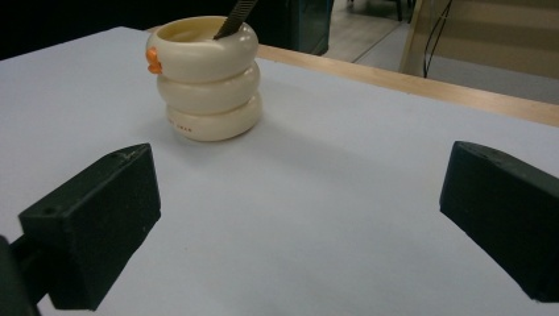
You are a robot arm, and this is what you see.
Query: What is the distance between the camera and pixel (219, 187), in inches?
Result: around 9.7 in
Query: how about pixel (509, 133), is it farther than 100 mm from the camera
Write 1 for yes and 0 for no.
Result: 1
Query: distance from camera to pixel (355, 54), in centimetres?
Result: around 231.2 cm
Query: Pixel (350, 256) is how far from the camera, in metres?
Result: around 0.195 m
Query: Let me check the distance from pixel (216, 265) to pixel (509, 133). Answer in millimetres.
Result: around 315 mm
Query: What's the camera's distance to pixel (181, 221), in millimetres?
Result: around 220 mm
